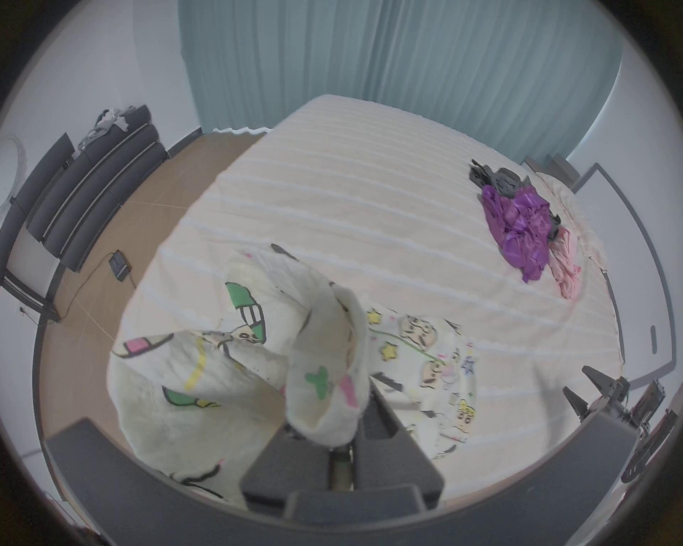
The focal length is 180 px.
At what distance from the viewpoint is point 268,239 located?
0.29 m

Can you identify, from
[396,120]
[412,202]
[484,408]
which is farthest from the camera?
[396,120]

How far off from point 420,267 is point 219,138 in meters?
1.99

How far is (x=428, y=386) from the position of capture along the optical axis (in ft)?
0.62

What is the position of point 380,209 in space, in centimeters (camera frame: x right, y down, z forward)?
(8.0, -12.7, 35.3)

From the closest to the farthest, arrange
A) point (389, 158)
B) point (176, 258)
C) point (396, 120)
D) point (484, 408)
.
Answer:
point (484, 408) < point (176, 258) < point (389, 158) < point (396, 120)

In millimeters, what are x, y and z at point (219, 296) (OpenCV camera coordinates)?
(-174, 34, 236)

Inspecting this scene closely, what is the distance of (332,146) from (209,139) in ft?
5.48

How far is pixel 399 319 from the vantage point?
0.772 feet

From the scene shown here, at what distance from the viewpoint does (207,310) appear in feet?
0.73

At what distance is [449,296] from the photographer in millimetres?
278

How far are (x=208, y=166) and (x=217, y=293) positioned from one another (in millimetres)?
1364

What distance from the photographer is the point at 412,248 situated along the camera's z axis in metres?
0.32

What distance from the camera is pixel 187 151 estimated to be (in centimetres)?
114.7

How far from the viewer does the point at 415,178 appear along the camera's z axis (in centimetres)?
42.9

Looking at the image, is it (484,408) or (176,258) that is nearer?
(484,408)

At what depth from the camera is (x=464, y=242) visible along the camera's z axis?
1.129 feet

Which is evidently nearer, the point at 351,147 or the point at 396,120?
the point at 351,147

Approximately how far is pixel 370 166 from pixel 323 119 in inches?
14.48

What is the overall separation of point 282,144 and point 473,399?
2.331 ft

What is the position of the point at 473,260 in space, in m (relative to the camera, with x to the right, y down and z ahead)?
(0.270, -0.026, 0.325)

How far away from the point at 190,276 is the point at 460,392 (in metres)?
0.44

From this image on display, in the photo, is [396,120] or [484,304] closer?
[484,304]
